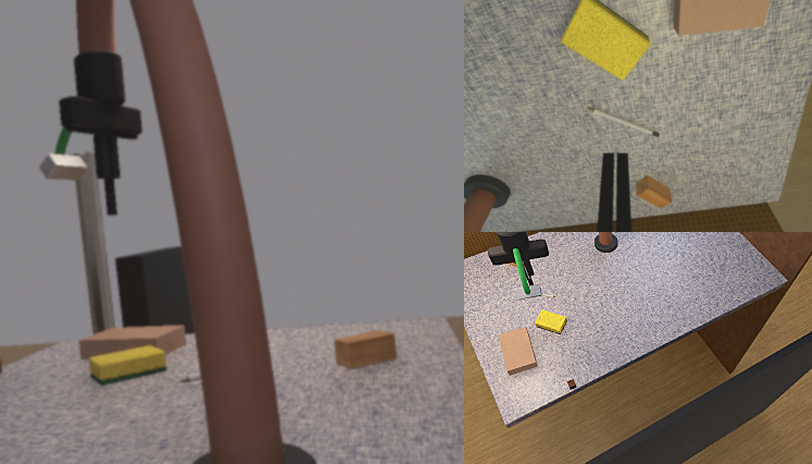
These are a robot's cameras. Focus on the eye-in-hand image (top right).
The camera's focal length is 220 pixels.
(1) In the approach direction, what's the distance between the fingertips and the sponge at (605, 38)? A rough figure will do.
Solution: approximately 18 centimeters
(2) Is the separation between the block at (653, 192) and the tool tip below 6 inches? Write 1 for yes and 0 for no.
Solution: 0
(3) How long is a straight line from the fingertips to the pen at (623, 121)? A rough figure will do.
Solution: approximately 25 centimeters
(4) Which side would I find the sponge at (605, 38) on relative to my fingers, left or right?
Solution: left
